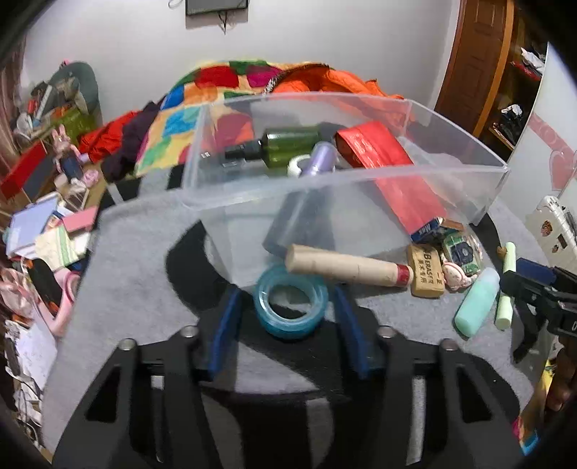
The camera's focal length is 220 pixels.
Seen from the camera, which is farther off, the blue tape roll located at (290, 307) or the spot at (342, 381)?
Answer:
The blue tape roll located at (290, 307) is further away.
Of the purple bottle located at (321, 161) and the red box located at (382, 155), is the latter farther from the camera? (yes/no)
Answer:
Yes.
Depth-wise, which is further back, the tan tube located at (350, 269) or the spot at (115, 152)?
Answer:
The spot at (115, 152) is farther.
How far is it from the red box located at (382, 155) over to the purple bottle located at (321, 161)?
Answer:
roughly 7.9 cm
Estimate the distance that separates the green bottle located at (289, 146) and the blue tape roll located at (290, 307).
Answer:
approx 14.4 cm
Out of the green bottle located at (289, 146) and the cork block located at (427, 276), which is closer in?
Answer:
Should be the cork block.
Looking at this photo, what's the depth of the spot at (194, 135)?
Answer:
Its depth is about 12.1 cm.
